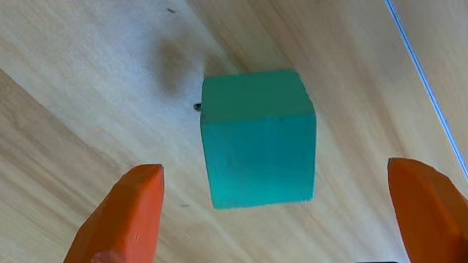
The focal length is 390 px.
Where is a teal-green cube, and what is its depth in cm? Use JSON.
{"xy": [258, 124], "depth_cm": 13.4}
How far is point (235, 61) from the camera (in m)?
0.164
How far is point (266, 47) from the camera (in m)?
0.161
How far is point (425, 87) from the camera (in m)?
0.176
